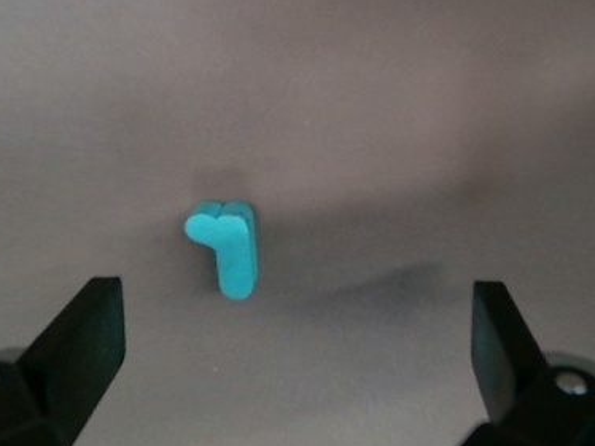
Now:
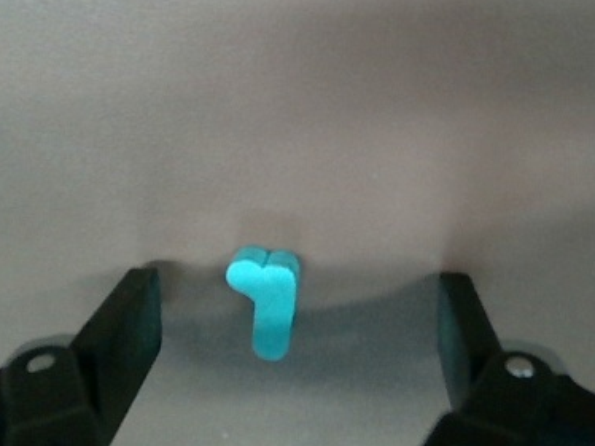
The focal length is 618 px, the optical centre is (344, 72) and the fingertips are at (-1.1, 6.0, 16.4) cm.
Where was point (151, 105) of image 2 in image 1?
[94, 88]
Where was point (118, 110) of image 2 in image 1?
[65, 96]
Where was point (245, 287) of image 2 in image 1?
[204, 238]
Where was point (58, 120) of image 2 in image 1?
[12, 112]
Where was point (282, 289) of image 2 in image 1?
[239, 236]
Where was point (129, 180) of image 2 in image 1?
[83, 158]
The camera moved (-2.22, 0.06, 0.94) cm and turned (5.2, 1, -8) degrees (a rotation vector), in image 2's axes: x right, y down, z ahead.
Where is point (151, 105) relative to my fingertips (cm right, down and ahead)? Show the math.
Match in image 1: (94, 88)
Lens distortion: small
With the camera's turn undone = (94, 88) rotated by (-5.2, -1, 8) degrees = (77, 108)
Shift in x = 77 − 151 = -74 px
Pixels from centre = 77 − 344 = -267 px
Depth = (focal length × move right − pixels from centre × move ahead) ÷ shift = (618 × (-2.22) − (-267) × 0.94) ÷ (-74) = (-1371.96 − (-250.98)) ÷ (-74) = -1120.98 ÷ (-74) = 15.1 cm
Right of the camera = (x − centre x) × depth ÷ focal length = (151 − 344) × 15.1 ÷ 618 = -4.7 cm
Down from the camera = (y − centre y) × depth ÷ focal length = (105 − 72) × 15.1 ÷ 618 = 0.8 cm
Offset = (right, down, depth) − fingertips = (-4.7, 0.8, 15.1) − (-1.1, 6.0, 16.4) = (-3.6, -5.2, -1.3) cm
Would closing now pinch that exact spot? no
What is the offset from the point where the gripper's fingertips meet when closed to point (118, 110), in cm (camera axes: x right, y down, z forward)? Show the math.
Match in image 1: (65, 96)
Lens distortion: small
With the camera's turn undone = (65, 96) rotated by (-5.2, -1, 8) degrees = (46, 112)
Shift in x = 46 − 118 = -72 px
Pixels from centre = 46 − 344 = -298 px
Depth = (focal length × move right − pixels from centre × move ahead) ÷ shift = (618 × (-2.22) − (-298) × 0.94) ÷ (-72) = (-1371.96 − (-280.12)) ÷ (-72) = -1091.84 ÷ (-72) = 15.2 cm
Right of the camera = (x − centre x) × depth ÷ focal length = (118 − 344) × 15.2 ÷ 618 = -5.6 cm
Down from the camera = (y − centre y) × depth ÷ focal length = (110 − 72) × 15.2 ÷ 618 = 0.9 cm
Offset = (right, down, depth) − fingertips = (-5.6, 0.9, 15.2) − (-1.1, 6.0, 16.4) = (-4.5, -5.1, -1.2) cm
Would closing now pinch that exact spot? no
